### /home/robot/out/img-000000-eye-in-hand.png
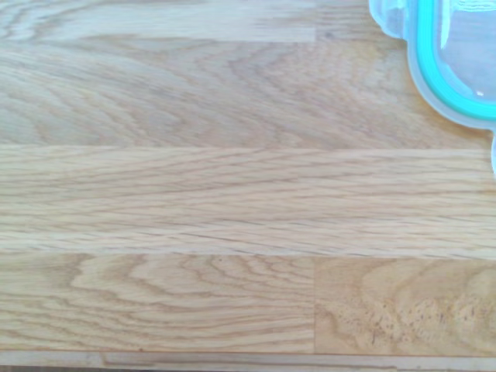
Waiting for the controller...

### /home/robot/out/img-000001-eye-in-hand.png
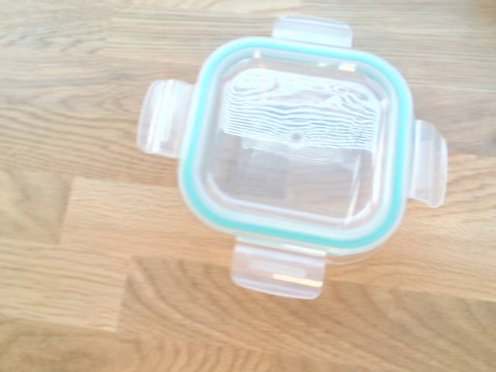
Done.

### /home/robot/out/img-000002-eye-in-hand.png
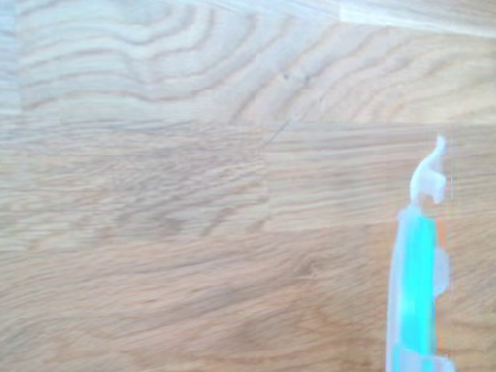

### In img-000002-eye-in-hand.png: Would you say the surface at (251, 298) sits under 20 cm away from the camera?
No

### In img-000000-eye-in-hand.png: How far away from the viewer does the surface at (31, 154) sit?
22 cm

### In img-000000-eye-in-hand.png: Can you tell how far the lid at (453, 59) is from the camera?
22 cm

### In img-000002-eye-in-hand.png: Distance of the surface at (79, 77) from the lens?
25 cm

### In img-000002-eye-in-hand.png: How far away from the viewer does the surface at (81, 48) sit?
25 cm

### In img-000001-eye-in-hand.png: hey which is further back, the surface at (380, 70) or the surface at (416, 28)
The surface at (416, 28)

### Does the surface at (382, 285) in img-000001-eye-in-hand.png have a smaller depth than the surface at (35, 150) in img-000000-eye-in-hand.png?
No

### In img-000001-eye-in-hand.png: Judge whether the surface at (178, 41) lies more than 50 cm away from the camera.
No

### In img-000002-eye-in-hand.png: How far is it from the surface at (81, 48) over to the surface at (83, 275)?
9 cm

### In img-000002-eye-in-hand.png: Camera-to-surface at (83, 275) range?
24 cm

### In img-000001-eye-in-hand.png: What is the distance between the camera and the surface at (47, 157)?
34 cm

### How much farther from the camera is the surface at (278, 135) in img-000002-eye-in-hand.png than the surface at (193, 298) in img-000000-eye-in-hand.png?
7 cm

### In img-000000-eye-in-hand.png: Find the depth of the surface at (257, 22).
22 cm

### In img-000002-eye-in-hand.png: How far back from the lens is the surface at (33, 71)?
24 cm

